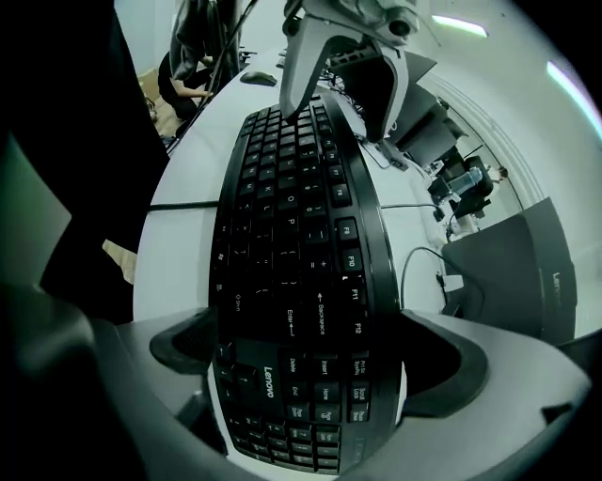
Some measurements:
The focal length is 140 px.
Looking at this photo, would you say the point at (x=291, y=182) is nearer to the camera than the point at (x=265, y=114)?

Yes.

What's the distance to the keyboard at (x=293, y=235) from the camera position? Measure in millimetres.

108

Estimate the distance from the camera to the point at (x=209, y=217). Measure in millimetres.

142

Less than 50 millimetres between the lens and the point at (x=272, y=253)?

No.

Please report the distance between the lens and the point at (x=286, y=182). Measure in millimetres.

120

How far is the keyboard at (x=293, y=235) away from the point at (x=214, y=209)? Measure in millimetres.

107

Let me know the depth of the point at (x=420, y=224). Measure in millimetres.

324

Tell me the distance from the viewpoint to the point at (x=214, y=209). Measure in millimetres.

147

